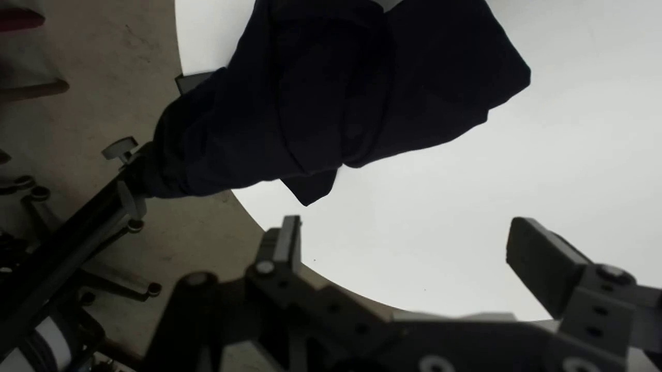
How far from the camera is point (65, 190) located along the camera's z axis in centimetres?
178.9

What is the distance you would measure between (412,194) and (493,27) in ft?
1.242

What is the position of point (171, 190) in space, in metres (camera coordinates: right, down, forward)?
(-0.139, 0.003, 0.327)

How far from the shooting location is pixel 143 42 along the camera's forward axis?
1.355m

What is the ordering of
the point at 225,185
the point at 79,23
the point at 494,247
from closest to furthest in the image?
1. the point at 225,185
2. the point at 494,247
3. the point at 79,23

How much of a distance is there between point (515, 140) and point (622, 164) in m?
0.151

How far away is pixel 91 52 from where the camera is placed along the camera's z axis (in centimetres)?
139.7

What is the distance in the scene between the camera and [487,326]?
9.5 centimetres

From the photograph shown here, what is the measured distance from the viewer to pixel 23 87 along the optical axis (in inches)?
53.55

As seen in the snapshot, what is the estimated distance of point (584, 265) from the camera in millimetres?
121

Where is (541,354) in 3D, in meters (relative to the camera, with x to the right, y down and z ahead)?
(0.043, 0.034, 0.077)

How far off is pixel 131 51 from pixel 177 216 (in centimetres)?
78.7

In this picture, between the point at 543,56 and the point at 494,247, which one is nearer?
the point at 543,56

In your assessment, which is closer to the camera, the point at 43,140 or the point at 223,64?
the point at 223,64

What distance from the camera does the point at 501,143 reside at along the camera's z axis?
1.722 feet

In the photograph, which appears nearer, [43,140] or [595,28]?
[595,28]

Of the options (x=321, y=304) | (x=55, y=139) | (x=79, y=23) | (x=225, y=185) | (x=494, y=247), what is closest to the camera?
(x=321, y=304)

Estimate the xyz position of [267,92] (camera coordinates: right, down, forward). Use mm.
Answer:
(-47, -69, 275)

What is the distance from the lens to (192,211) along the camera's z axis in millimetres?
1815

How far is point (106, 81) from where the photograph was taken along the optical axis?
4.790 feet

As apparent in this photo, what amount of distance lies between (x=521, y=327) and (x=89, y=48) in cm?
168.7

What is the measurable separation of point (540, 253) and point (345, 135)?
0.155 metres

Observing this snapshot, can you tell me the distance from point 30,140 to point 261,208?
1.574 metres
